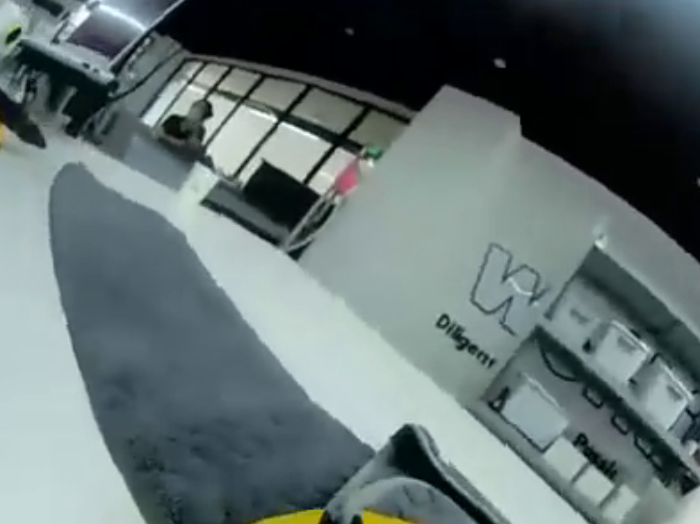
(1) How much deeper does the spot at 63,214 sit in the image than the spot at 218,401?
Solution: by 0.2ft
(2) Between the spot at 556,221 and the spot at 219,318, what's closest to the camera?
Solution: The spot at 219,318, it seems.
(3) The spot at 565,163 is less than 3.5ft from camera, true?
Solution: no
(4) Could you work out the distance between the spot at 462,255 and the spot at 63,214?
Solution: About 8.8ft.
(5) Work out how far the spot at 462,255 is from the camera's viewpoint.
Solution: I'd say 8.9ft.
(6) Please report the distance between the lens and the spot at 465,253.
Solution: Its depth is about 8.9ft.
